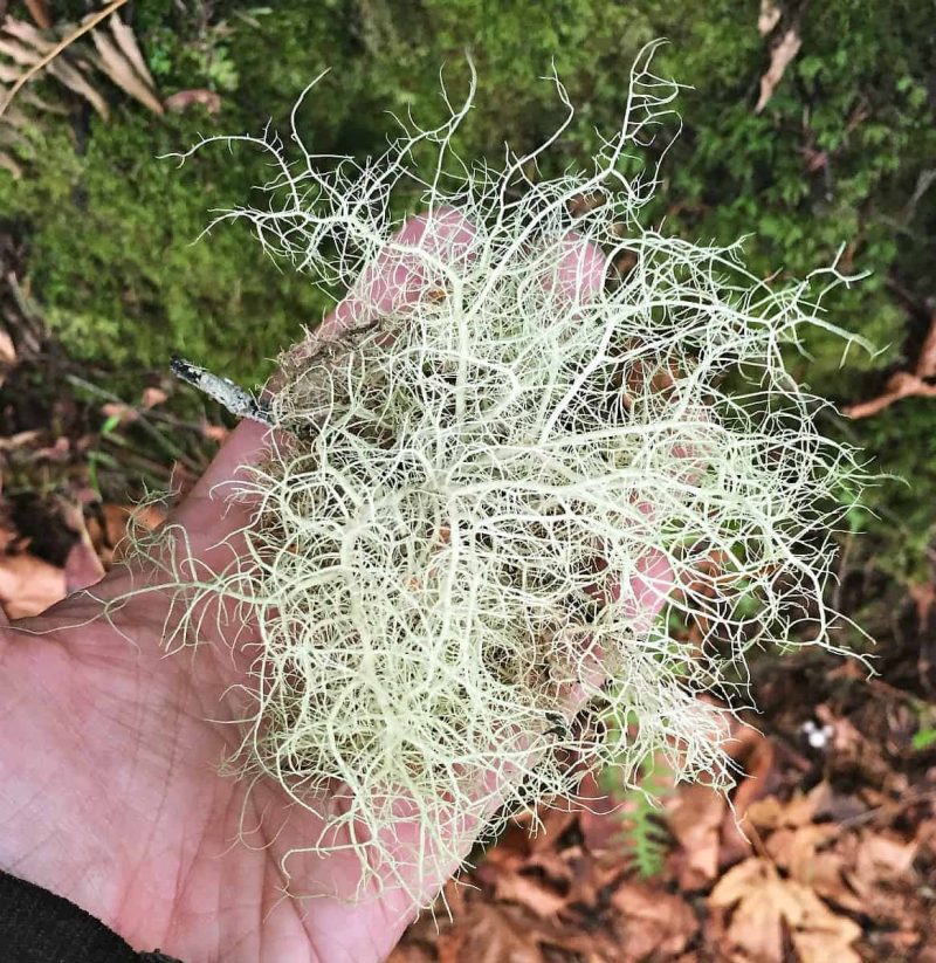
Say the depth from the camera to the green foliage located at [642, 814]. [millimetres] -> Approximately 582 millimetres.
